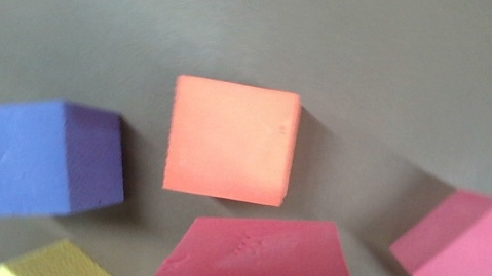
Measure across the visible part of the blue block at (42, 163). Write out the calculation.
True span ~ 6.0 cm
Edge pixels: (40, 102), (45, 215)
Span in pixels = sqrt((45 - 40)**2 + (215 - 102)**2) = 113 px
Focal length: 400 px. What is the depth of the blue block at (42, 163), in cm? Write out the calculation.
Distance = focal length * true span / span in pixels = 400 * 6.0 / 113 = 21.2 cm
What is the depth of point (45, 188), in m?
0.211
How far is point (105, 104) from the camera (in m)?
0.270
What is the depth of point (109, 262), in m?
0.273
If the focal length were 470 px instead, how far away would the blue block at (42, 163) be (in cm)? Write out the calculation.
Distance = focal length * true span / span in pixels = 470 * 6.0 / 113 = 25.0 cm
